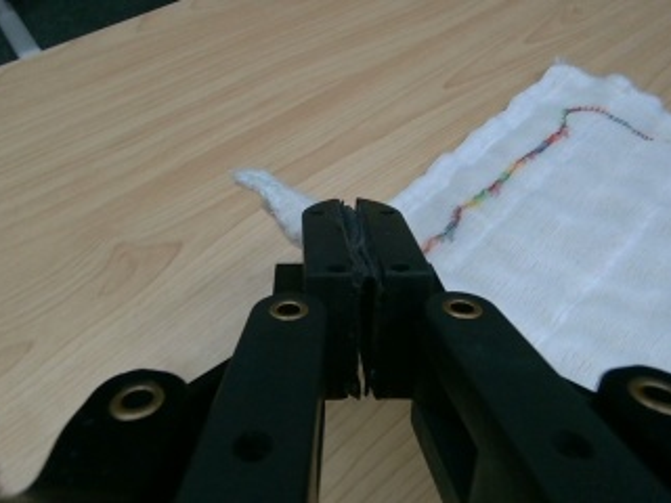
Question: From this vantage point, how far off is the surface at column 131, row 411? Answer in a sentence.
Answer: The camera is separated from the surface at column 131, row 411 by 5.9 cm.

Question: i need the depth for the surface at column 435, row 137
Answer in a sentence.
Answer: In this image, the depth of the surface at column 435, row 137 is roughly 23.9 cm.

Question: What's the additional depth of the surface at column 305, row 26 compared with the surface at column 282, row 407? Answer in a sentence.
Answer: The surface at column 305, row 26 is more remote from the camera than the surface at column 282, row 407 by 24.0 cm.

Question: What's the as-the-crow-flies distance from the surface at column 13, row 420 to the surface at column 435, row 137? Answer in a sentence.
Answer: In the real scene, the surface at column 13, row 420 and the surface at column 435, row 137 are separated by 21.8 cm, point to point.

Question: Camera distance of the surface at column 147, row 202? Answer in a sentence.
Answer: The camera's distance to the surface at column 147, row 202 comes out to 20.6 cm.

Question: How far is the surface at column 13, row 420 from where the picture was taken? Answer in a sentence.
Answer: Relative to the camera, the surface at column 13, row 420 sits at a depth of 14.8 cm.

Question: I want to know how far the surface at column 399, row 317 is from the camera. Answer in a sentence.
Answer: Relative to the camera, the surface at column 399, row 317 sits at a depth of 8.6 cm.

